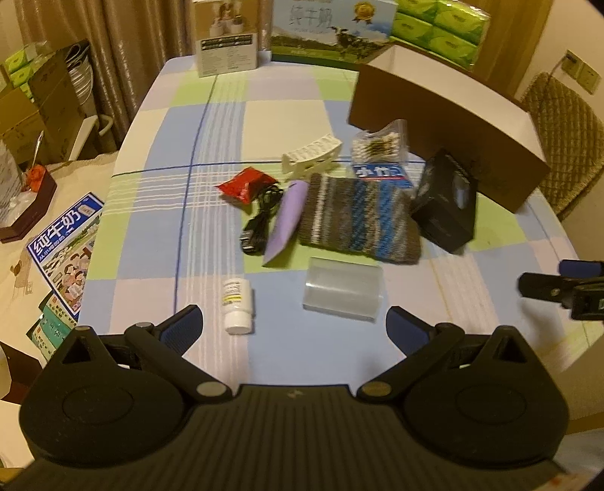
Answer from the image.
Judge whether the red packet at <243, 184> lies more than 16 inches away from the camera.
nope

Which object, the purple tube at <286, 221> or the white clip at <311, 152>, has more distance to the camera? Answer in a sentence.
The farther one is the white clip.

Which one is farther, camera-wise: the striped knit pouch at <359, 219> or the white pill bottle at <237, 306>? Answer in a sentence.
The striped knit pouch, it's more distant.

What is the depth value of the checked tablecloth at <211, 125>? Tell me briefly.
About 16.8 inches.

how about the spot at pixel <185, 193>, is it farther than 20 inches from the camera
nope

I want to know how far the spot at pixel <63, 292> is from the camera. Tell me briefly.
Roughly 15.4 inches.

